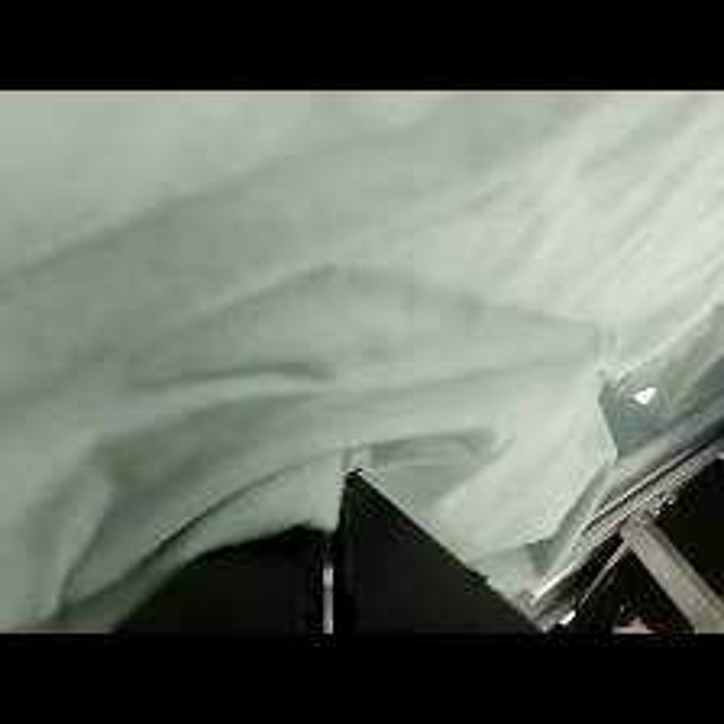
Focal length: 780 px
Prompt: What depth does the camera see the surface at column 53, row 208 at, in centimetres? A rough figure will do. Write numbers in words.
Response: eleven centimetres

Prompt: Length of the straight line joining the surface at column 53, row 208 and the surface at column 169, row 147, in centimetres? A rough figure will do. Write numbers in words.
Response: two centimetres

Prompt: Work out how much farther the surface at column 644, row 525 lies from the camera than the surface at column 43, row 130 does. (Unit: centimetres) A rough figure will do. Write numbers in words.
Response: forty-four centimetres

